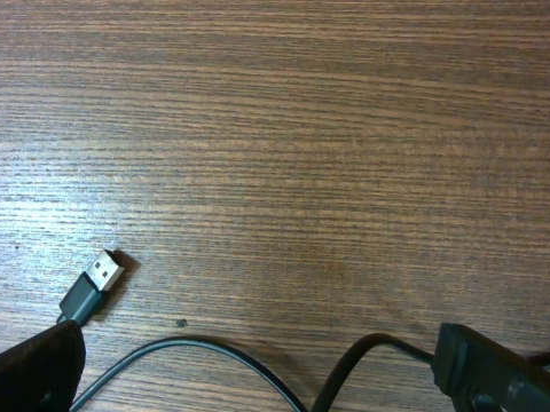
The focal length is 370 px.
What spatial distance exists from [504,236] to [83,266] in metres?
0.17

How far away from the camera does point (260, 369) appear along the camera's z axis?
0.14 metres

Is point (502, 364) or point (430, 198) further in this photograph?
point (430, 198)

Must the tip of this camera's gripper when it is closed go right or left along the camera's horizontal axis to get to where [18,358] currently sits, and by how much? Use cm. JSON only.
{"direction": "left", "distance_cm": 4.7}

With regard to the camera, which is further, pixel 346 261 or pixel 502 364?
pixel 346 261

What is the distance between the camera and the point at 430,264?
0.14 metres

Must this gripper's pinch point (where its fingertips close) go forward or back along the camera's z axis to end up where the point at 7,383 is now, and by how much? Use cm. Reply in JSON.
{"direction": "back", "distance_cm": 2.9}

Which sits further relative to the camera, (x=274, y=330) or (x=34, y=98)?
(x=34, y=98)

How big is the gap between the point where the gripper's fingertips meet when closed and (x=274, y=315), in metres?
0.05

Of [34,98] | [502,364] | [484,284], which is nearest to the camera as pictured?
[502,364]

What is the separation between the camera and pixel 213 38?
0.517 ft

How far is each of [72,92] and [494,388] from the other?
0.598ft

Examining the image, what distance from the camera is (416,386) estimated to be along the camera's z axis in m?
0.14

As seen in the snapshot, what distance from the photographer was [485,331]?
0.14 metres

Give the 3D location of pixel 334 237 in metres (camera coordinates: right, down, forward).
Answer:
(0.023, 0.012, 0.144)

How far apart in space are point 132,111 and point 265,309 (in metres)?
0.10

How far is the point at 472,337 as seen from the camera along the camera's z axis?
8.5 centimetres

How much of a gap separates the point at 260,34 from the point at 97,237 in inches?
4.30

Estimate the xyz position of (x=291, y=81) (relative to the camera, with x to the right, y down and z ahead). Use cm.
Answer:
(0.7, -5.1, 15.2)

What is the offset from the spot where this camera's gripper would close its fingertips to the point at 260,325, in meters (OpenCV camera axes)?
(-0.003, 0.012, 0.049)

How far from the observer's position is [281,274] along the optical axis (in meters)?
0.14

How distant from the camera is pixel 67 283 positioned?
0.15 metres

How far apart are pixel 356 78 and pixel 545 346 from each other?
120 mm

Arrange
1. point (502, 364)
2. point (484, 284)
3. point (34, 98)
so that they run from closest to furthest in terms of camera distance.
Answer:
1. point (502, 364)
2. point (484, 284)
3. point (34, 98)

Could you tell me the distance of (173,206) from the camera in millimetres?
152

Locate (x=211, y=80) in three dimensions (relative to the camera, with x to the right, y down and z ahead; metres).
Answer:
(-0.027, -0.053, 0.156)

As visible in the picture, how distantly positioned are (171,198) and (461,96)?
0.399 feet
